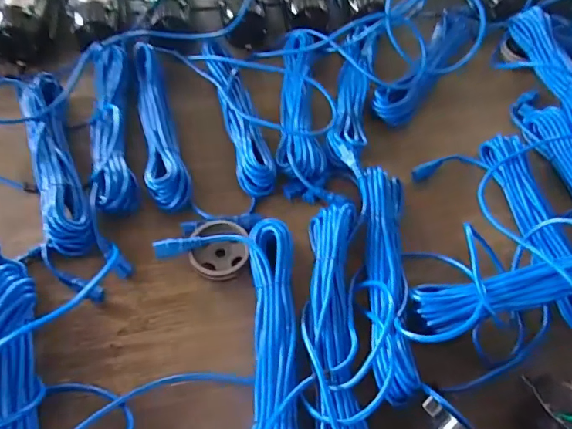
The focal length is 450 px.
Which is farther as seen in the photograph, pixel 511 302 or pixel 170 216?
pixel 170 216

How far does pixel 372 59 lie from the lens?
86.0 cm

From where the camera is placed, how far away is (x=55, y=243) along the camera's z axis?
0.64 m

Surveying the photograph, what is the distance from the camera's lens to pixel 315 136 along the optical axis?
2.514 feet

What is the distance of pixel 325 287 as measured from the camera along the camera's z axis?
59.8 cm

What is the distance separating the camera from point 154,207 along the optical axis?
70.6 centimetres

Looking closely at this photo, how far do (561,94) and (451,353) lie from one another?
518 mm

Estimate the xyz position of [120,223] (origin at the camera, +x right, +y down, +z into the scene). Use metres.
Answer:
(-0.253, 0.014, 0.688)

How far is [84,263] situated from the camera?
654 mm

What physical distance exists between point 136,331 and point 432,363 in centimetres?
52.2

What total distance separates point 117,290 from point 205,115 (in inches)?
17.85

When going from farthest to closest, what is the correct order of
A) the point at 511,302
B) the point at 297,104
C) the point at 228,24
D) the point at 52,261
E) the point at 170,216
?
the point at 228,24 → the point at 297,104 → the point at 170,216 → the point at 52,261 → the point at 511,302

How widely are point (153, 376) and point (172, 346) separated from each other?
44 mm

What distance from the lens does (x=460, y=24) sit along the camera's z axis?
97.1cm

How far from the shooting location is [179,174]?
694 millimetres

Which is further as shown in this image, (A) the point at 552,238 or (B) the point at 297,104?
(B) the point at 297,104

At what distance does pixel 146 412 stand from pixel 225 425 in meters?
0.10

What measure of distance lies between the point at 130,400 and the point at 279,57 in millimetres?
709

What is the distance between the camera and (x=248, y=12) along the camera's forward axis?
2.931 ft

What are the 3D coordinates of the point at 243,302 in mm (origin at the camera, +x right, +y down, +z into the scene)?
(-60, 125, 633)

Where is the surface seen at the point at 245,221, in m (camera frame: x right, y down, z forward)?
(-0.061, 0.010, 0.675)

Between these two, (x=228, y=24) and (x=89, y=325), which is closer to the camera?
(x=89, y=325)

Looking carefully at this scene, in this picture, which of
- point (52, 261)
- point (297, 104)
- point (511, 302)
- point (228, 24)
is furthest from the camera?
point (228, 24)
